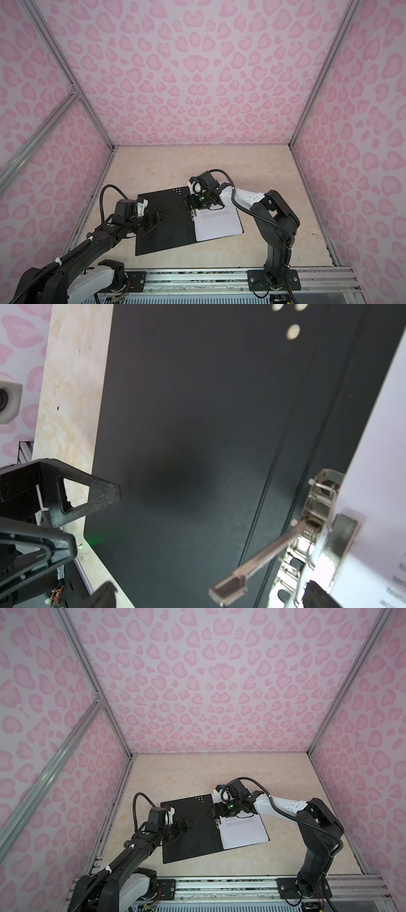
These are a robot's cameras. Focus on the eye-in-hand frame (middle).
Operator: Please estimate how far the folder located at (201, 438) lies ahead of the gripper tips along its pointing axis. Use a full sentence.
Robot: Along where the gripper points, the separation between its tips and the folder located at (201, 438) is 4.2 inches.
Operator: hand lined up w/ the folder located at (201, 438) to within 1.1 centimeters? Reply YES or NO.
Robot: NO
